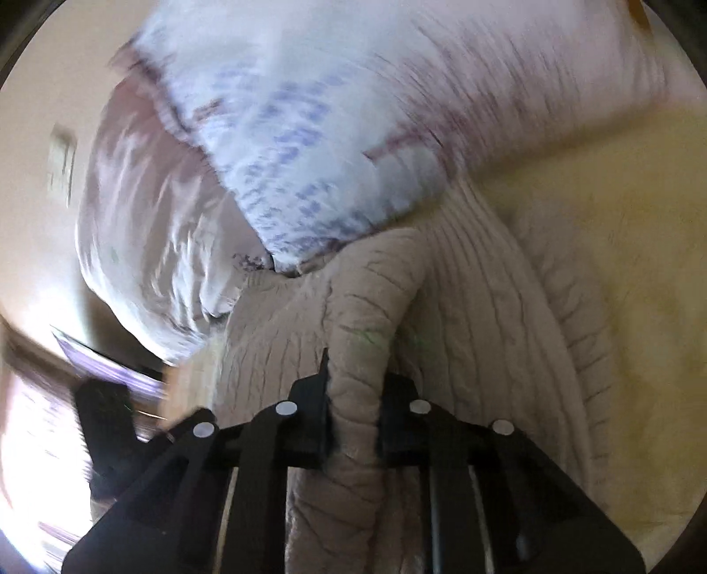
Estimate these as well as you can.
So how far is the spot at pixel x=249, y=254 from the spot at pixel x=243, y=134 (centimetres)? Use a full sentence. Answer: As the crow flies, the spot at pixel x=249, y=254 to the spot at pixel x=243, y=134 is 14 centimetres.
Is the spot at pixel x=404, y=186 farther from the camera than the spot at pixel x=249, y=254? (Y/N) Answer: N.
I'd like the distance from the camera to the spot at pixel x=397, y=423. Report lengths in centimetres. Use a full sentence. Answer: Measured from the camera, the spot at pixel x=397, y=423 is 7 centimetres away.
In three-dimensional space, how far apart are the spot at pixel x=443, y=126 and the spot at pixel x=210, y=105 (centimetres)? Use a full sentence. Answer: A straight line from the spot at pixel x=443, y=126 to the spot at pixel x=210, y=105 would be 19 centimetres long.
What's the camera's distance to the spot at pixel x=358, y=137 (centimetres)? Use a full sentence. Answer: From where the picture was taken, the spot at pixel x=358, y=137 is about 15 centimetres away.
Can you tell how far the spot at pixel x=210, y=105 is from the camera (centimetres)? Tell me briefly. Answer: The spot at pixel x=210, y=105 sits 17 centimetres from the camera.
What's the camera's distance to the spot at pixel x=443, y=126 (centimetres)? Use a full sentence. Answer: The spot at pixel x=443, y=126 appears at a camera distance of 13 centimetres.
What's the range from the camera to the spot at pixel x=243, y=134 (centimetres)? Use a full sentence. Answer: The distance from the camera to the spot at pixel x=243, y=134 is 18 centimetres.
